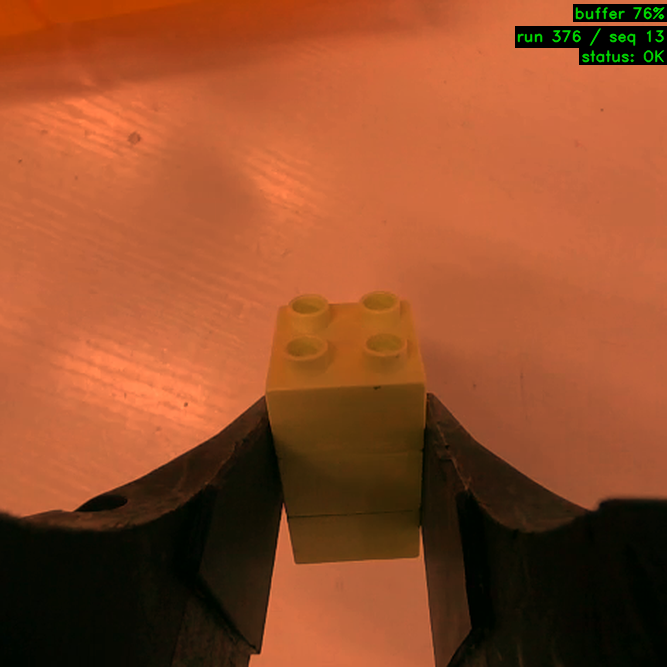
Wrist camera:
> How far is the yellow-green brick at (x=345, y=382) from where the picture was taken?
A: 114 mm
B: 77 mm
A
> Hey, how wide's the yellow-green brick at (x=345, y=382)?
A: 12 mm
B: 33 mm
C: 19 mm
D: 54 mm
B
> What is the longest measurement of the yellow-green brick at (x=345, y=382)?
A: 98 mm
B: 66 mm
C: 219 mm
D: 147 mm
B
